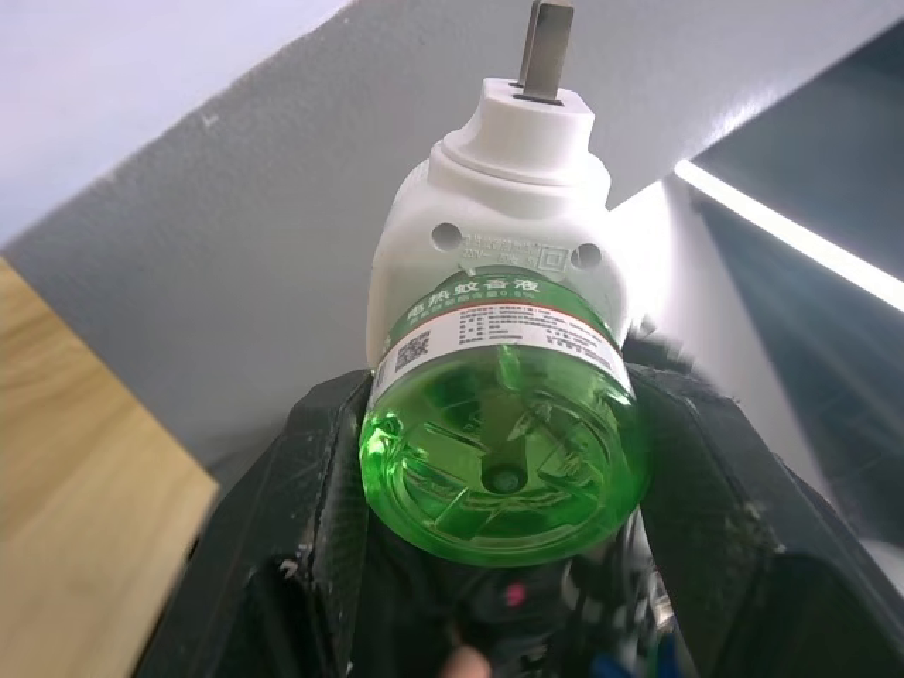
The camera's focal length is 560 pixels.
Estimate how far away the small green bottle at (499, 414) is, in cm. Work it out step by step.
Physical span ≈ 4.6 cm
Opposite edges: (487, 275), (513, 565)
Span in pixels = √((513 − 487)² + (565 − 275)²) = 291 px
Depth = focal length × physical span ÷ span in pixels = 560 × 4.6 ÷ 291 = 8.9 cm
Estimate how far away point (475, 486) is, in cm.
8.6
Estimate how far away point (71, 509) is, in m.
0.360
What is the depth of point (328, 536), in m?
0.064
